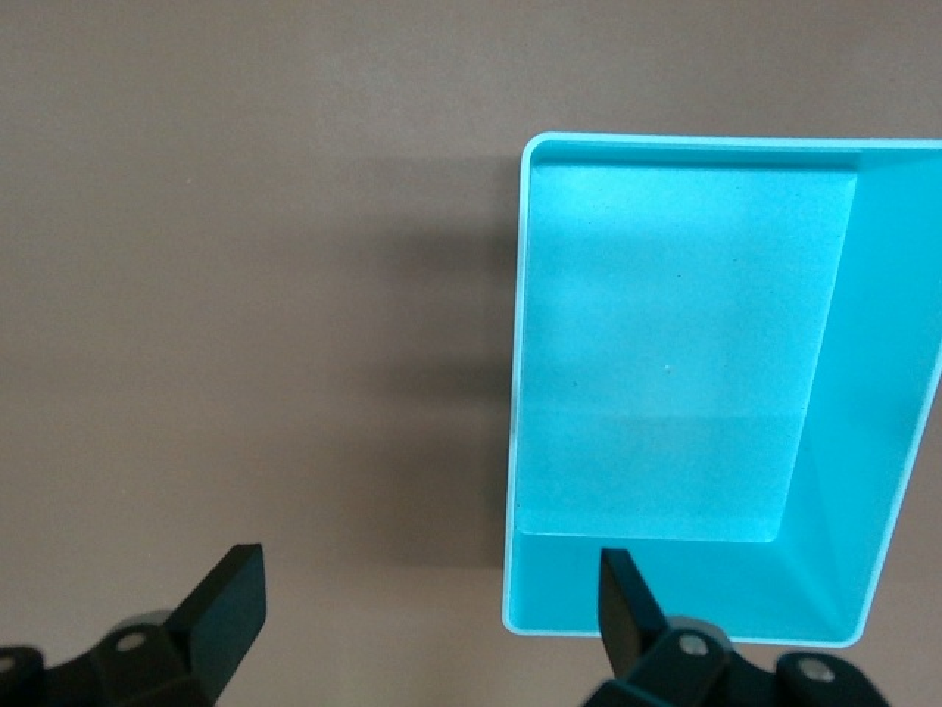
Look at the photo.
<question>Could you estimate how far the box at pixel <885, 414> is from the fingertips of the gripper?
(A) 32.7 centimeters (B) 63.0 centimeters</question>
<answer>(A) 32.7 centimeters</answer>
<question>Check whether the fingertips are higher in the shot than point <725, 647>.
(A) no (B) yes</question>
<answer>(B) yes</answer>
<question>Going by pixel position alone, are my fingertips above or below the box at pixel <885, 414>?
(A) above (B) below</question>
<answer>(B) below</answer>
